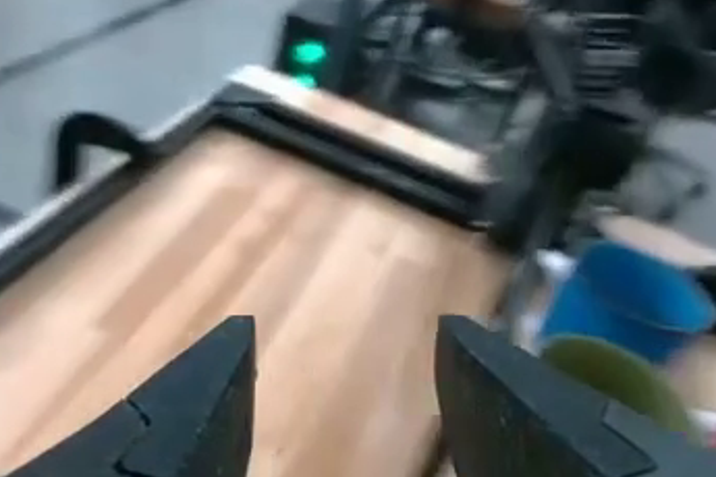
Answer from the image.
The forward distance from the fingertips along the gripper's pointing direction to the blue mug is 29.6 cm.
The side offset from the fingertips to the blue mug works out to 22.6 cm right.
